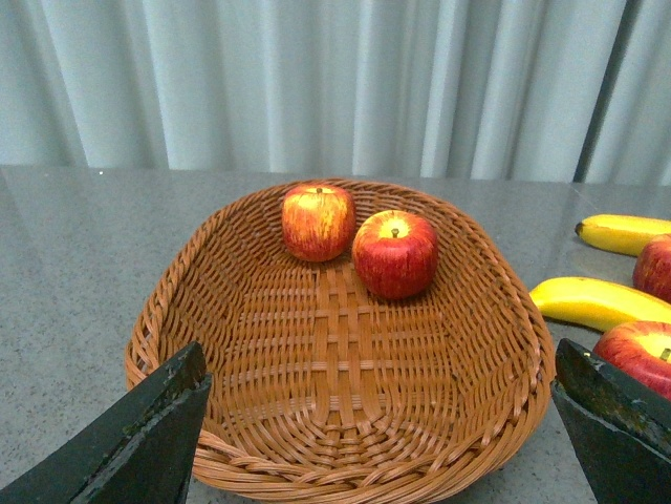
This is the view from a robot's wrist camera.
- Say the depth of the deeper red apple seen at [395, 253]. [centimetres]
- Approximately 31.4cm.
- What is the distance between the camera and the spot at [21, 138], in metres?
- Depth: 0.684m.
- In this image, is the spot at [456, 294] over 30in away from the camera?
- no
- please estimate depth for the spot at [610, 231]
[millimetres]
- It's about 446mm away.
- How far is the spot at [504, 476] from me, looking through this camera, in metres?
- The spot at [504, 476] sits about 0.228m away.
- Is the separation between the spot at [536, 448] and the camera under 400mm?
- yes
